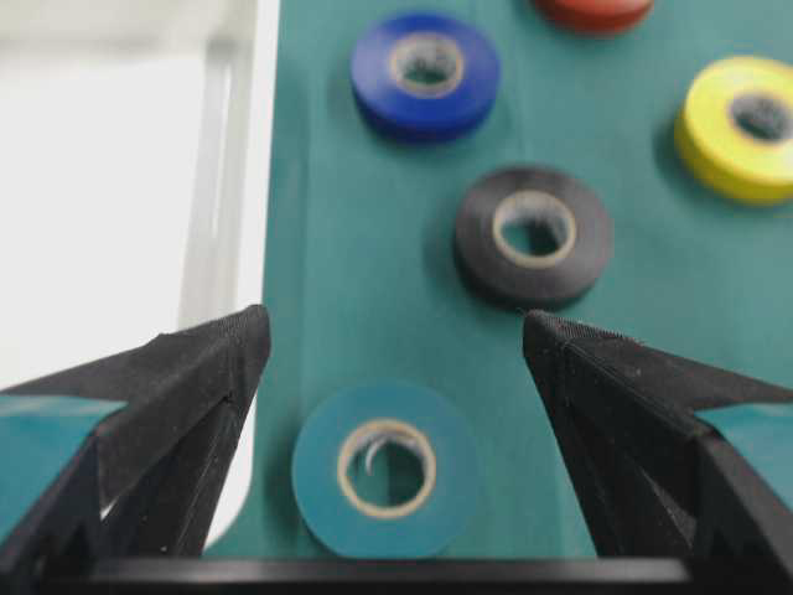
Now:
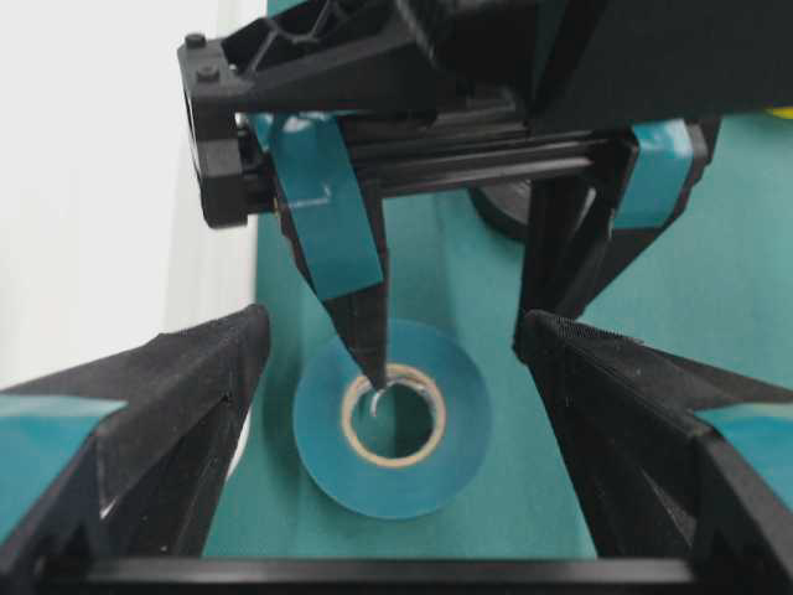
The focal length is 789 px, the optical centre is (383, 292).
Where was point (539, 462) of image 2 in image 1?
[525, 514]
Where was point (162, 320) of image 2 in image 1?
hidden
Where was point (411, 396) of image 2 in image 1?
[404, 453]
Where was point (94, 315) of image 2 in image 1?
hidden
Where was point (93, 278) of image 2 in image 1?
[108, 342]
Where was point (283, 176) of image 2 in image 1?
moved
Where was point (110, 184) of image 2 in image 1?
[127, 257]
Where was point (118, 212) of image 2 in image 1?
[133, 283]
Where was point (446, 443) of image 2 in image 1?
[437, 492]
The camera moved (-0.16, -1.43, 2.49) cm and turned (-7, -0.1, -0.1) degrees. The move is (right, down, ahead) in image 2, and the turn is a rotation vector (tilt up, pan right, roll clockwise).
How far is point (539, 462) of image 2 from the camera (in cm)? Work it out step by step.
In image 1: (525, 514)
Lens distortion: small
With the camera's turn undone = (525, 514) rotated by (7, 0.1, 0.1) degrees = (522, 413)
Shift in y = 413 - 462 = -49 px
Pixels from centre = 413 - 292 = 121 px
Depth = (focal length × move down - pixels from centre × move ahead) / shift = (789 × (-1.43) - 121 × 2.49) / (-49) = (-1128.27 - 301.29) / (-49) = -1429.56 / (-49) = 29.2 cm
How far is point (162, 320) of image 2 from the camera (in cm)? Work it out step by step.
In image 1: hidden, so can't triangulate
Depth by eye ≈ 30.8 cm
